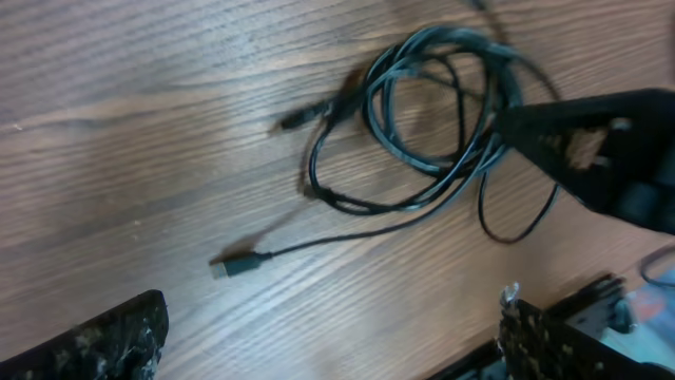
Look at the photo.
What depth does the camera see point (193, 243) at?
Around 263 mm.

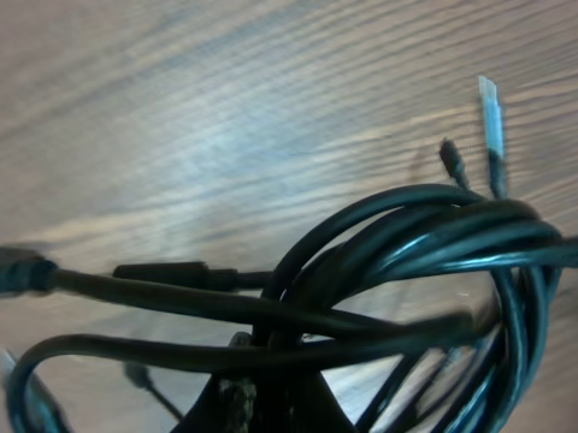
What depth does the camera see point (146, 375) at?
Around 277 mm.

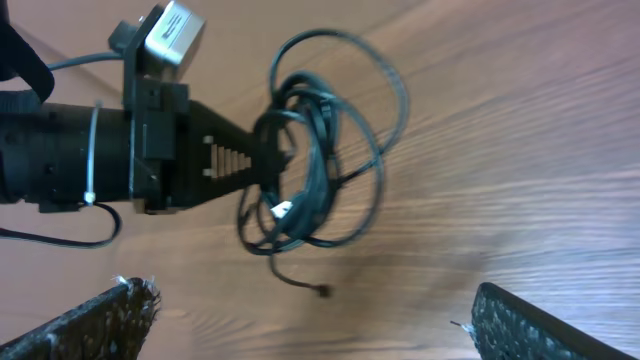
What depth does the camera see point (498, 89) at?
Around 395 mm.

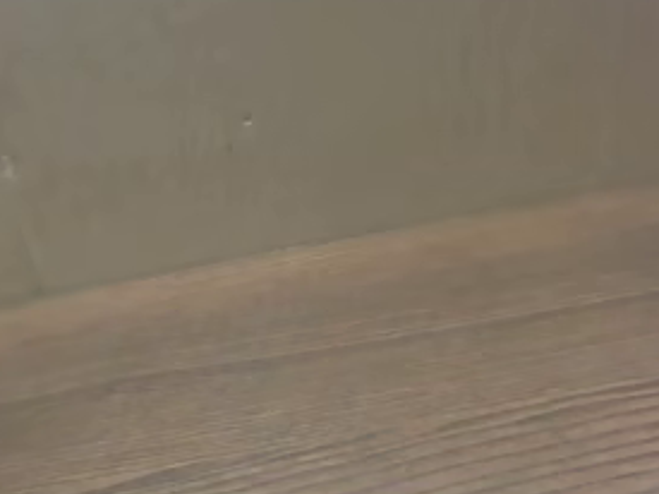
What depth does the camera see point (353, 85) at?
Around 596 mm.

